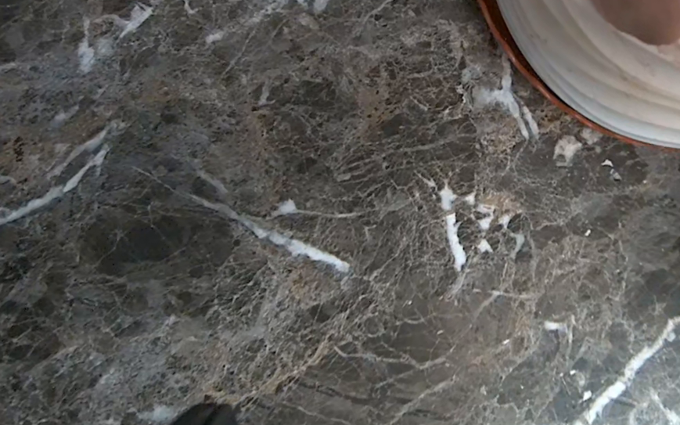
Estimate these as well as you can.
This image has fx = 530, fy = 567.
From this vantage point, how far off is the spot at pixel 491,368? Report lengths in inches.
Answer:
10.0
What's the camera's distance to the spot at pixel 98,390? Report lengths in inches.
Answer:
11.5
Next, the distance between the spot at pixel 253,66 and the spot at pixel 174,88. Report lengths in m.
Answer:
0.040
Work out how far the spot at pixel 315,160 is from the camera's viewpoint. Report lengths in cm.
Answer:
28.0
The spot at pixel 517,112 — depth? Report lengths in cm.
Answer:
26.0
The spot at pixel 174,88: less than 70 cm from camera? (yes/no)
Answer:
Yes.
